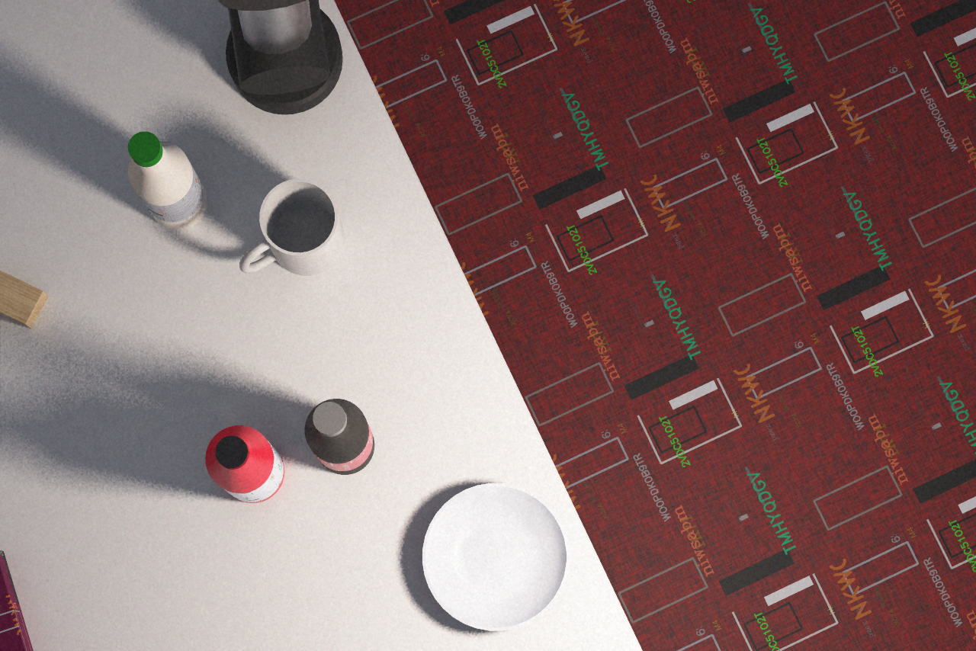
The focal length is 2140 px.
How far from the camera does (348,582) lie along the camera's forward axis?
2.14m

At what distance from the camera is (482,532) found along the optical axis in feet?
7.04

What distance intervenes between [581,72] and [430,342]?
2.585ft

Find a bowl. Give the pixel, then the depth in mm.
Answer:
[496,556], 2143 mm

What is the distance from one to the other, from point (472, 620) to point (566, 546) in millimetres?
118

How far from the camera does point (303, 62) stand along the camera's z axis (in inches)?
82.42

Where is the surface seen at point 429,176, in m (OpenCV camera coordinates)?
(-0.077, -0.198, 2.836)

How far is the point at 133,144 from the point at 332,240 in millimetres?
230

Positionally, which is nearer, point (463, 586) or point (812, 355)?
point (463, 586)

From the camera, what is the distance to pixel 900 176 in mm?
2839

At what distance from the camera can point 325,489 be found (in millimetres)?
2157

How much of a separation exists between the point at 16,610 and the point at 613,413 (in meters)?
0.94

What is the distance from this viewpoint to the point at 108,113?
7.282ft

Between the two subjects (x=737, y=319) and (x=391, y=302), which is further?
(x=737, y=319)

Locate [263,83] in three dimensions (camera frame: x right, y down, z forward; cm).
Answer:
(-22.4, -24.1, 212.7)

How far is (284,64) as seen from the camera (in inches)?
82.16

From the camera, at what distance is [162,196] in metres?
2.06

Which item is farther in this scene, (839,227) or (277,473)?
(839,227)
